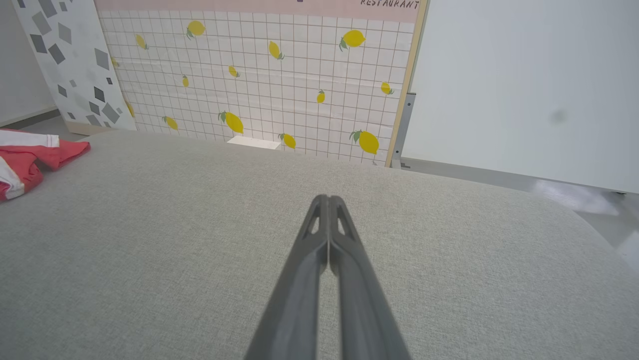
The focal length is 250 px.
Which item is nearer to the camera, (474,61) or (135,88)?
(474,61)

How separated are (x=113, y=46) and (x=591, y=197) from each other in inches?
84.47

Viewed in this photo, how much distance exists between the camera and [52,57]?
1.131 metres

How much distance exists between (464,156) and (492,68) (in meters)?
0.354

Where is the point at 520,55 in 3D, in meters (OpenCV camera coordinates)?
(0.684, -0.419, 0.824)

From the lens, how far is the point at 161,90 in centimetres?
108.5

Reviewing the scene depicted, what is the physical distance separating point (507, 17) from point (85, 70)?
1759 millimetres

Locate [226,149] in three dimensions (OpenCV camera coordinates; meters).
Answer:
(-0.195, -0.059, 0.514)

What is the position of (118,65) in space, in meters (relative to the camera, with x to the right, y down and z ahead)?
(-0.899, -0.501, 1.069)

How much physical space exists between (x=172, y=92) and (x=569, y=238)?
1.334 metres

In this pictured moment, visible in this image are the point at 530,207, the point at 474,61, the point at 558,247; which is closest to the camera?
the point at 558,247

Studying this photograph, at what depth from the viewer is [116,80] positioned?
1.114m

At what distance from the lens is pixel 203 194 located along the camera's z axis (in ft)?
1.225

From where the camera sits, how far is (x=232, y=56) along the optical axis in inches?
36.57

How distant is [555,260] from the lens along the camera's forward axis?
0.309 m

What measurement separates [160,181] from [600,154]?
1451 millimetres

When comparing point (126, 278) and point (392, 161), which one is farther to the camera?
point (392, 161)

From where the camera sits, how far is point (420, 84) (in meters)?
0.946

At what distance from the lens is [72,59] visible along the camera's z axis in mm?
1108

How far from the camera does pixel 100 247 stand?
0.285 metres

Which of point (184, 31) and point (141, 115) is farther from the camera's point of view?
point (141, 115)

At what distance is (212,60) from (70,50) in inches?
30.16

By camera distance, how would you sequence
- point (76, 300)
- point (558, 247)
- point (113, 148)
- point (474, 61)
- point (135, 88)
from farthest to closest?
point (135, 88), point (474, 61), point (113, 148), point (558, 247), point (76, 300)
